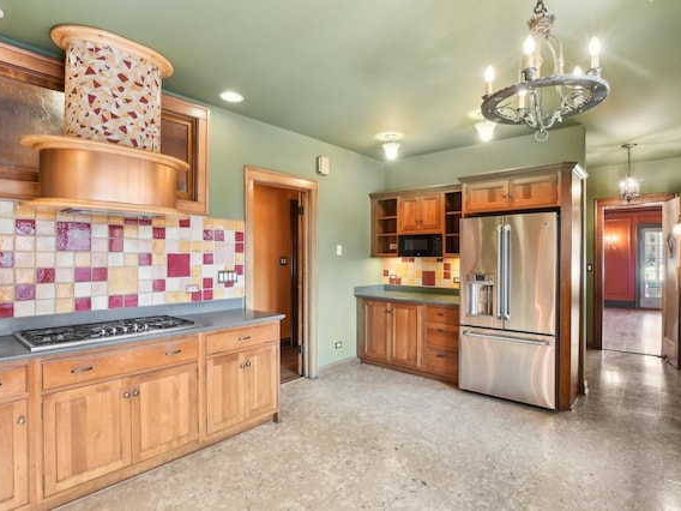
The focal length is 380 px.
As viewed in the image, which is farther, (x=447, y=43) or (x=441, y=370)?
(x=441, y=370)

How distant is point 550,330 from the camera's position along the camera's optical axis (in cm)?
327

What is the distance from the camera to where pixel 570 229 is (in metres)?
3.25

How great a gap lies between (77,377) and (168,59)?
79.6 inches

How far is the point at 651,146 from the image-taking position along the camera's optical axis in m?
4.56

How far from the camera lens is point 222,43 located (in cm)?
238

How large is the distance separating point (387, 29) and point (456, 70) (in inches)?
26.8

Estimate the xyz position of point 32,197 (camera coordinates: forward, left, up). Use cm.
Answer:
(242, 187, 35)

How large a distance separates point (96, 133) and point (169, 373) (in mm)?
1496

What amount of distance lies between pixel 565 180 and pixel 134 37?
3417 mm

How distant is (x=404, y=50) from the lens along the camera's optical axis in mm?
2384

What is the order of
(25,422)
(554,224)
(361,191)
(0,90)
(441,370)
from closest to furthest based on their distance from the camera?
(25,422)
(0,90)
(554,224)
(441,370)
(361,191)

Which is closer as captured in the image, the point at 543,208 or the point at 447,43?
the point at 447,43

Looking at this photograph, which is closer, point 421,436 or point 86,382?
point 86,382

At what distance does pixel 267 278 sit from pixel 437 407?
292 cm

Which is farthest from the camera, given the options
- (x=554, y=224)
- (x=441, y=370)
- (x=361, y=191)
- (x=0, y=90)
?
(x=361, y=191)

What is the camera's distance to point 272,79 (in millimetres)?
2853

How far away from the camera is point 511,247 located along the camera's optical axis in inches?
136

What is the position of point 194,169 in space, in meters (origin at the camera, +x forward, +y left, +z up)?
(3.10, 1.15, 0.68)

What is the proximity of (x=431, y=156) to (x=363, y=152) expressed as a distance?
85cm

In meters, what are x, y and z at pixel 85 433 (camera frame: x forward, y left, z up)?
(2.16, 1.39, -0.97)

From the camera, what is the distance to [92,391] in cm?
218

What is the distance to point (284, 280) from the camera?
560 centimetres
